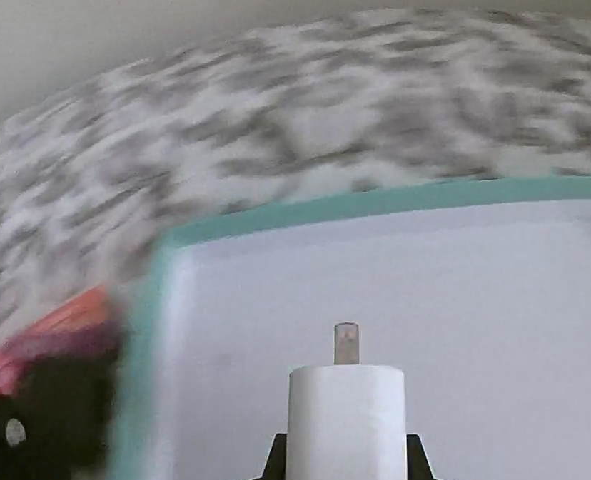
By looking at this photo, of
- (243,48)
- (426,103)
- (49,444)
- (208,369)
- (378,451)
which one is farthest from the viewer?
(243,48)

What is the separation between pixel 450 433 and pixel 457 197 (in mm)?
109

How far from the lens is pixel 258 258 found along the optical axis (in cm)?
23.5

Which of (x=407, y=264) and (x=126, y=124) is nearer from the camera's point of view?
(x=407, y=264)

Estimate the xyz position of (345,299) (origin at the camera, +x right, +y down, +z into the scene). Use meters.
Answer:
(0.024, 0.028, 0.206)

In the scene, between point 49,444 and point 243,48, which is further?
point 243,48

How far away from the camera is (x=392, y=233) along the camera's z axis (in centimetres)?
22.0

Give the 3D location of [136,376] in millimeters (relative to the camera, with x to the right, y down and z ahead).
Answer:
(-73, 59, 184)

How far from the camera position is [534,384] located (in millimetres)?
156

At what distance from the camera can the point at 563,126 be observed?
24.6 cm

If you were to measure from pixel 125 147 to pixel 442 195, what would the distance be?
0.897ft

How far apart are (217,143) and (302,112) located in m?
0.063

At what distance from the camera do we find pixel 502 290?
0.187 m

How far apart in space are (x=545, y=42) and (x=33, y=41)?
618mm

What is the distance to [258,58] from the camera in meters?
0.390

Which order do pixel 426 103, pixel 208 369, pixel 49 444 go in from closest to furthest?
pixel 49 444 < pixel 208 369 < pixel 426 103

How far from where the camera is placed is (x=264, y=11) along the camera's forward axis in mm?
465

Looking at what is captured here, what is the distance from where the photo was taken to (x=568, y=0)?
37.0 centimetres

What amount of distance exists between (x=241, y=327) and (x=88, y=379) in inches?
3.23

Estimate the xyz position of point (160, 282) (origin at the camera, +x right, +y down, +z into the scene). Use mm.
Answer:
(-69, 19, 216)

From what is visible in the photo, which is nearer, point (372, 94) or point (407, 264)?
point (407, 264)

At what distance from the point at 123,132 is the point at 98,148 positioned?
0.087 feet

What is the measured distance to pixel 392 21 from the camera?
1.257ft
